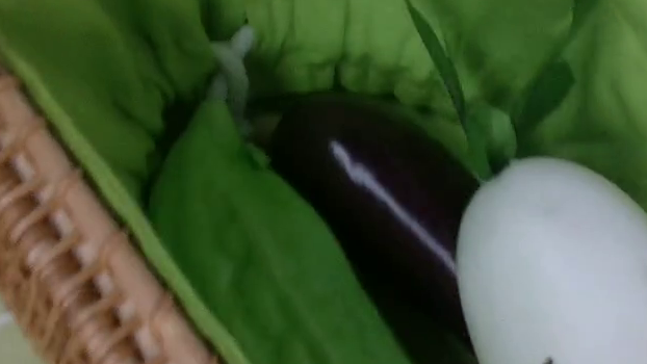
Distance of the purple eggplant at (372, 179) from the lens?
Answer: 26.2 centimetres
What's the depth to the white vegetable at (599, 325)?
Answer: 20.7 centimetres
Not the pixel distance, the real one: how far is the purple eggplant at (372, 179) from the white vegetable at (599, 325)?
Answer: 8.0 centimetres
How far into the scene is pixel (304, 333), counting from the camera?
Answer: 23.9 centimetres
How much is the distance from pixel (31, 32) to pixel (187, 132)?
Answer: 6.0 centimetres
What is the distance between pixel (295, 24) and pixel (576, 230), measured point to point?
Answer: 11.7 centimetres
